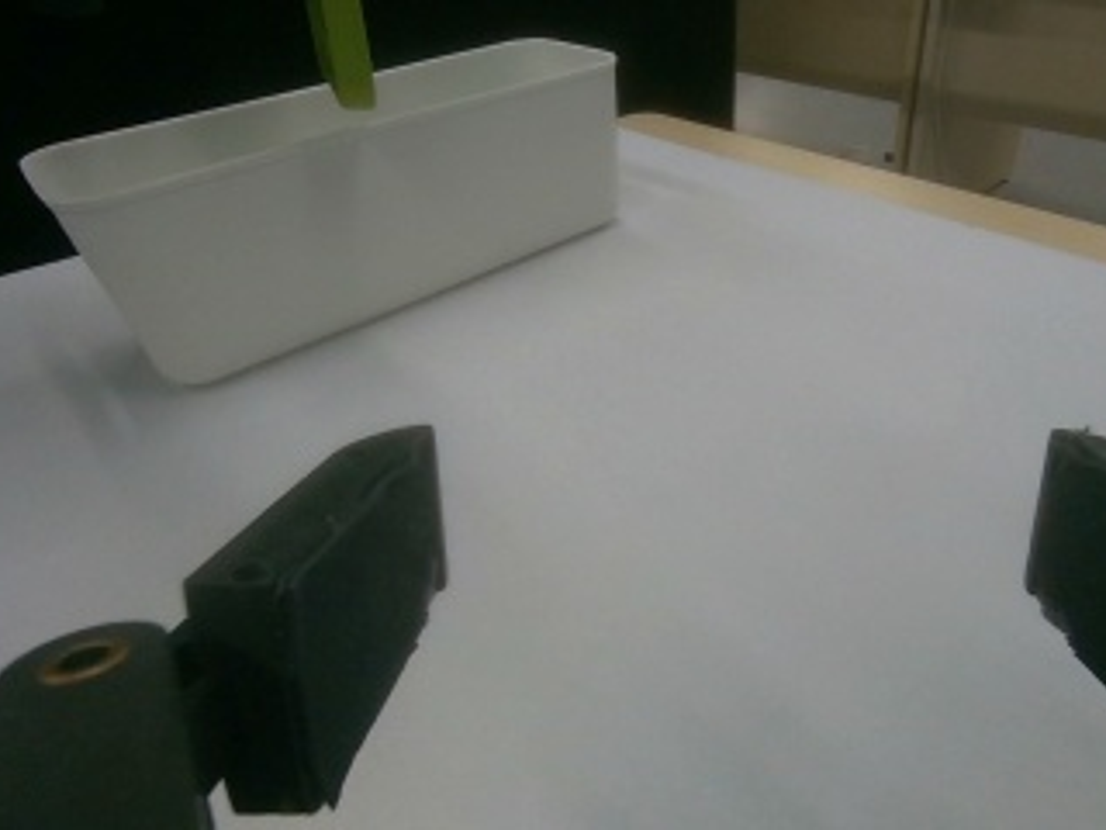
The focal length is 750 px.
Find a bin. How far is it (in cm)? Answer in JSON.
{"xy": [333, 191], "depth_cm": 33.8}
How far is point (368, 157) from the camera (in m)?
0.342
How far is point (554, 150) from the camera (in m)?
0.403
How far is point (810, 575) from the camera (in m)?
0.240
